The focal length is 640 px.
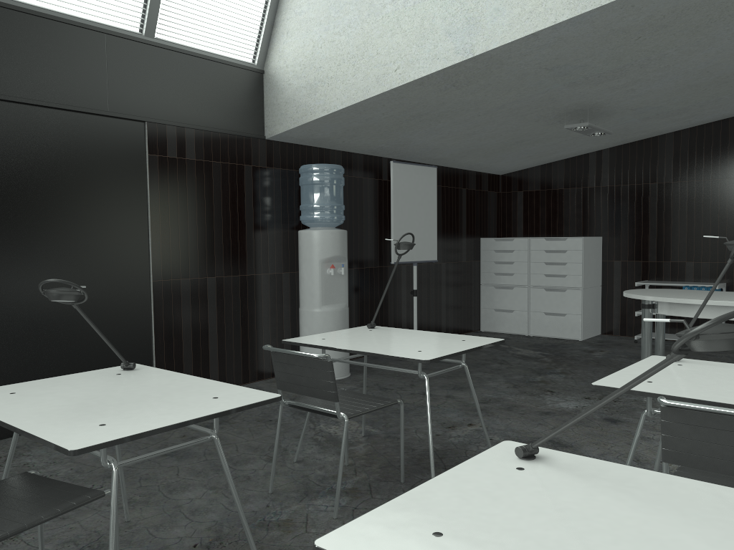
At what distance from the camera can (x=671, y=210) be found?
23.0ft

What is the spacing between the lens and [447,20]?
161 inches

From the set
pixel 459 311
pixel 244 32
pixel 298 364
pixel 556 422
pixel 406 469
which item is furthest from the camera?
pixel 459 311

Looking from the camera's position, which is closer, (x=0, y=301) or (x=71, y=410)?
(x=71, y=410)

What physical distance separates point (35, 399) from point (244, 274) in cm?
304

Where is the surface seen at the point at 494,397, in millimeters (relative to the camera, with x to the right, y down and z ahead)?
(926, 894, 4625)

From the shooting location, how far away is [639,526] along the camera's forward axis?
3.69 feet

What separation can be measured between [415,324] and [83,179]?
10.9 feet

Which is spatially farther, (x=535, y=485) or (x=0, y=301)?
(x=0, y=301)

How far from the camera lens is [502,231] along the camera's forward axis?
831 centimetres

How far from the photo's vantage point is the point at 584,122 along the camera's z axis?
601 centimetres

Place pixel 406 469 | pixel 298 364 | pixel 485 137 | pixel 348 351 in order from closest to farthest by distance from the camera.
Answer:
pixel 298 364 → pixel 348 351 → pixel 406 469 → pixel 485 137

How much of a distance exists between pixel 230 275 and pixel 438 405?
188 cm

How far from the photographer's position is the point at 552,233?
7875 millimetres

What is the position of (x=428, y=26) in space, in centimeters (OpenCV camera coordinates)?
(40, -164, 419)

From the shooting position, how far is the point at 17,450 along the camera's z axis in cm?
356

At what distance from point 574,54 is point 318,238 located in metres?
2.31

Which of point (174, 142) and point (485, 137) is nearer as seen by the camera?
point (174, 142)

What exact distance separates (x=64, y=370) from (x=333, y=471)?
1.96 metres

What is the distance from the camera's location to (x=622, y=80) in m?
4.86

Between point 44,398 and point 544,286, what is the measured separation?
6.22 m

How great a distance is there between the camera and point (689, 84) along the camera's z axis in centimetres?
521

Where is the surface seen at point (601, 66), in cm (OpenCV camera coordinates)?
(165, -147, 448)
